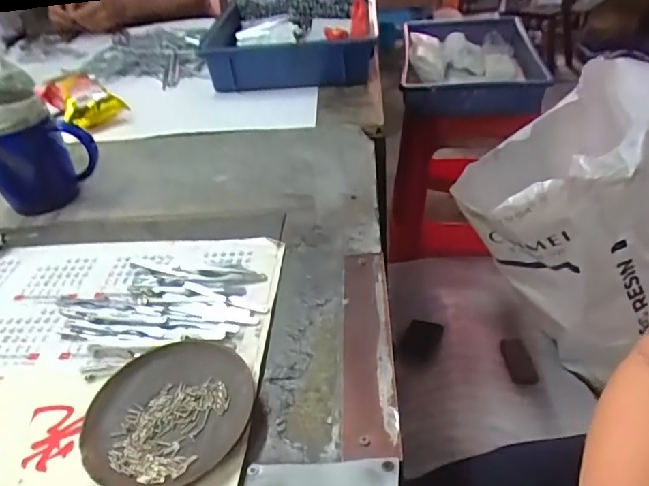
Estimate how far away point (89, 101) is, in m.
0.79
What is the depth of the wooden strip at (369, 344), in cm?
40.1
